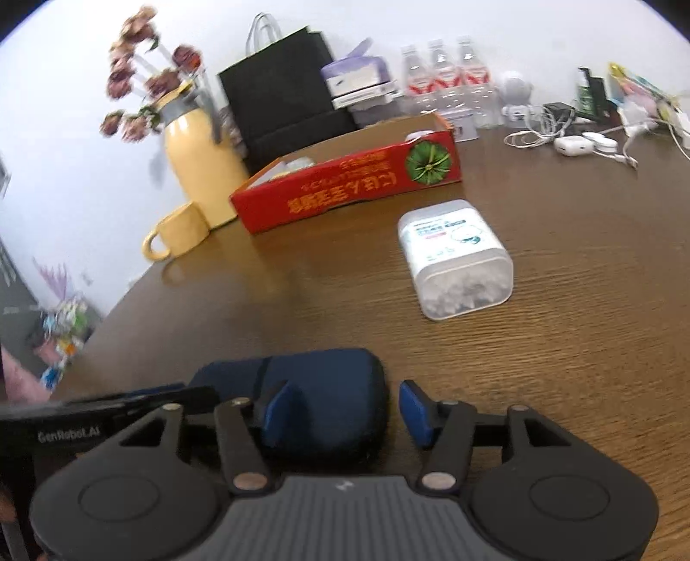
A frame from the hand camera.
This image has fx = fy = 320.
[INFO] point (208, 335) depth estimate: 11.7 inches
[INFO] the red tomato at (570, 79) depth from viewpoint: can't see any red tomato
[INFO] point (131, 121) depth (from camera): 20.6 inches
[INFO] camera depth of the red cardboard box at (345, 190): 15.8 inches
